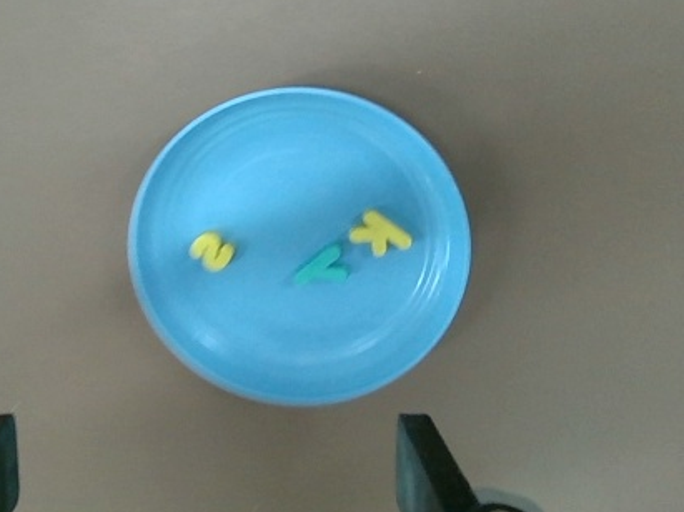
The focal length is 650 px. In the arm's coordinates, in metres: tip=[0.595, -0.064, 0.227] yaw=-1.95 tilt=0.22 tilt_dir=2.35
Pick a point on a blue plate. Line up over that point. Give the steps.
Blue plate: at (280, 170)
Spot straight below the gripper: (267, 177)
Offset right in the image ≈ 0.008 m
Offset up in the image ≈ 0.004 m
Image right, in the arm's axes = (cos(yaw), sin(yaw)) = (cos(-1.95), sin(-1.95)) = (-0.370, -0.929)
Image up, in the arm's axes = (-sin(yaw), cos(yaw)) = (0.929, -0.370)
Move = offset right × image right + offset up × image up = 0.008 × (-0.370, -0.929) + 0.004 × (0.929, -0.370) = (0.001, -0.009) m
New position = tip + move = (0.595, -0.064) + (0.001, -0.009) = (0.596, -0.073) m
Distance to move = √(0.001² + (-0.009)²) = 0.009 m
Lined up to begin with (within 0.02 m)? 0.009 < 0.02, so yes
